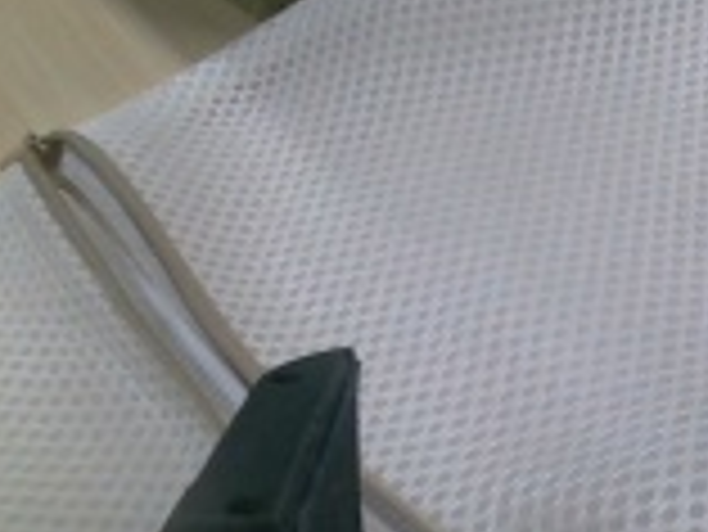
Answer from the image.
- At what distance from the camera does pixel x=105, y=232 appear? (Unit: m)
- About 0.226 meters from the camera.
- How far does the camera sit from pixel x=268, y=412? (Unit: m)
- Pixel x=268, y=412 sits about 0.092 meters away.
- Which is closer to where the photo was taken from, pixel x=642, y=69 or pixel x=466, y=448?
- Closer: pixel x=466, y=448
